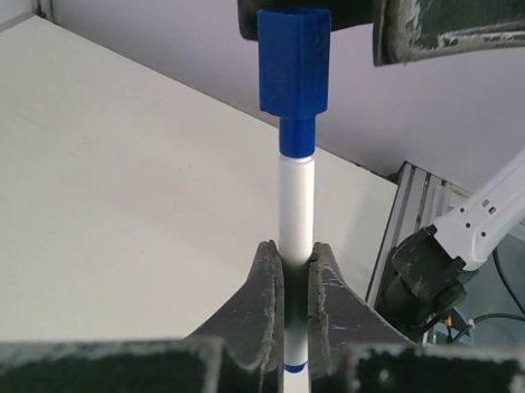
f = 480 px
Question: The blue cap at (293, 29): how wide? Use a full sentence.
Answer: The blue cap at (293, 29) is roughly 1.5 cm across.

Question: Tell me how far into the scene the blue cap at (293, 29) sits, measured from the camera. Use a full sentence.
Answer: The range from the camera to the blue cap at (293, 29) is 10.0 cm.

